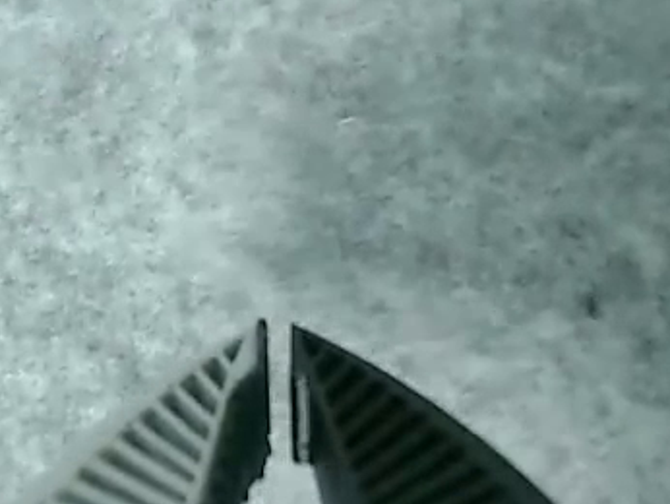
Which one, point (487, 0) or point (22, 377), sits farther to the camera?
point (22, 377)

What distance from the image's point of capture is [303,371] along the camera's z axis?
116mm

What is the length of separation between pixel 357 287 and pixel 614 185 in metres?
0.045

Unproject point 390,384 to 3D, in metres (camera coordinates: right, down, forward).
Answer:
(0.007, 0.016, 0.109)

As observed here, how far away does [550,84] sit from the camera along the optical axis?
0.138 metres

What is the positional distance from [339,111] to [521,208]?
0.111 feet

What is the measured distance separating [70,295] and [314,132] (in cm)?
5.2

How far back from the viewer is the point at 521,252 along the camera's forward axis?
14.2 centimetres

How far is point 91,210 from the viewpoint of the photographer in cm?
15.4

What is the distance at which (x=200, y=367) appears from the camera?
113 mm

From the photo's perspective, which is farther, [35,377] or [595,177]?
[35,377]

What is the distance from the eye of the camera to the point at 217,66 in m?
0.147

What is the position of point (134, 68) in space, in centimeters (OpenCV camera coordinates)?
(-3.4, -3.1, 15.0)

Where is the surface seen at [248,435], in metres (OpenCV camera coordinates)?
(-0.011, 0.023, 0.111)

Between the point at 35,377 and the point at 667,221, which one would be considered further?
the point at 35,377

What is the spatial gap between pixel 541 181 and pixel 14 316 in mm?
95

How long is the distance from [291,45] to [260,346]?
0.054m

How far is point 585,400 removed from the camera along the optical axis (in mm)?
142

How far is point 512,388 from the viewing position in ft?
0.473

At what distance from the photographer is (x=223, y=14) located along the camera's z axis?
14.6 cm

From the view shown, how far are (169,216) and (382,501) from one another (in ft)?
0.248
